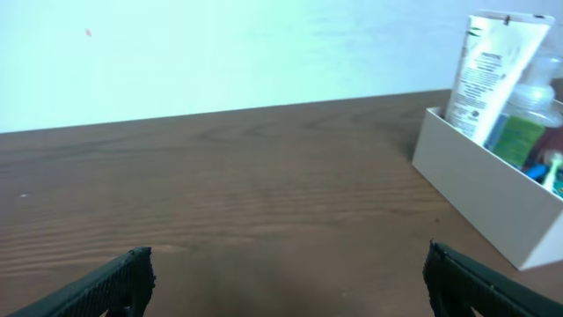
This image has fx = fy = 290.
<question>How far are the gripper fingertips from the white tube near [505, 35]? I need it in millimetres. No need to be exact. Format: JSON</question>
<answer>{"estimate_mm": 331}</answer>
